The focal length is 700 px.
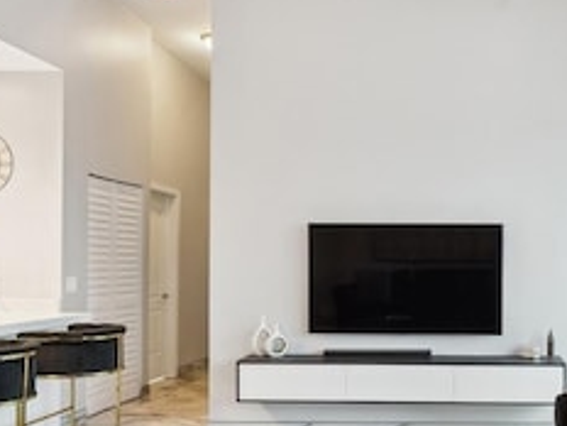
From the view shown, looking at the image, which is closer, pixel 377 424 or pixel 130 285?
pixel 377 424

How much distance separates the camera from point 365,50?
196 inches

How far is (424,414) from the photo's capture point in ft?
15.3

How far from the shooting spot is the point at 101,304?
5858mm

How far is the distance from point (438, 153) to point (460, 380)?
5.18 feet

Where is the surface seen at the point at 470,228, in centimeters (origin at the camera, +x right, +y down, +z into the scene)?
(129, 11, 462)

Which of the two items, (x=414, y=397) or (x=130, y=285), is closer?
(x=414, y=397)

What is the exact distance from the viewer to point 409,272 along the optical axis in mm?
4720

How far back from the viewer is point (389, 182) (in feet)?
15.9

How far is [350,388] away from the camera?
4.51 metres

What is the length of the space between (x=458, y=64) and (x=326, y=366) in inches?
89.0

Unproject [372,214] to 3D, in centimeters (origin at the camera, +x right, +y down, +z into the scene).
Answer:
(65, 1, 487)

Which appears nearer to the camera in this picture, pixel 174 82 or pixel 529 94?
pixel 529 94

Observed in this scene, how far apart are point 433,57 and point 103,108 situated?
264cm

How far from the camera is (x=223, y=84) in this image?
5196 millimetres

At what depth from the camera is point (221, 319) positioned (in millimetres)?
5068

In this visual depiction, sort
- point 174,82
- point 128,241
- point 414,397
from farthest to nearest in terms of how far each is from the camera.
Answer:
point 174,82, point 128,241, point 414,397

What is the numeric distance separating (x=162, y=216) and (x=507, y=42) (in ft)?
13.3

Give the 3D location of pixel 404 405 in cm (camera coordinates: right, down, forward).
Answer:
(85, 133, 468)

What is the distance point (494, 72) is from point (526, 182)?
80 cm

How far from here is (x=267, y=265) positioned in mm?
5032

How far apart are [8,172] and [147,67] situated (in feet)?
5.87

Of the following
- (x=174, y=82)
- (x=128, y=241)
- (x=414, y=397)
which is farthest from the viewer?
(x=174, y=82)
